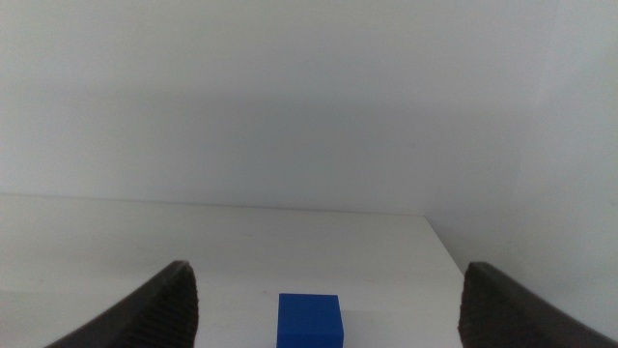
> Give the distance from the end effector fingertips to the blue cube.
I'd put it at 23.1 centimetres.
